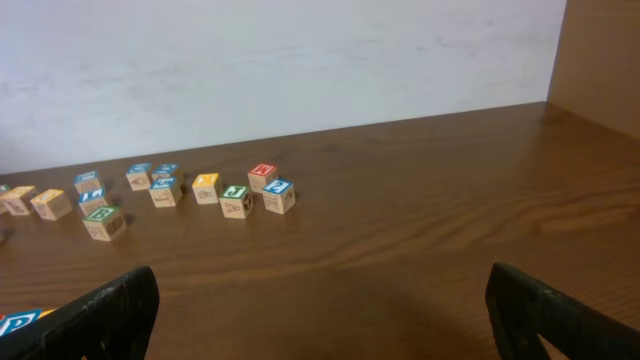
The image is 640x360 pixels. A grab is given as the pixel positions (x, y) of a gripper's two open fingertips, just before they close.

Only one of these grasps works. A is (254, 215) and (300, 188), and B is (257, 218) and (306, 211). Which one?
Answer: A

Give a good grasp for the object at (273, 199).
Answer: [[257, 205], [302, 198]]

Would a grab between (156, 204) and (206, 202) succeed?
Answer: No

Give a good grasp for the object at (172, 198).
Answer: [[148, 197], [186, 195]]

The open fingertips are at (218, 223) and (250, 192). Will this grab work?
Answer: Yes

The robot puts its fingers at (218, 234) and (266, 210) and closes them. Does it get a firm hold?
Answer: No

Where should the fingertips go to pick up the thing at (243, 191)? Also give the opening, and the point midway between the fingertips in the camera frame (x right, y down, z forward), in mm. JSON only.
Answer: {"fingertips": [[214, 217], [260, 198]], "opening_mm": 65, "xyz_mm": [-100, 37, 414]}

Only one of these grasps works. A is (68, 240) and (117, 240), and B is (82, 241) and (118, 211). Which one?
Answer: B

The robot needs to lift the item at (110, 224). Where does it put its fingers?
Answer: [[93, 240], [125, 213]]

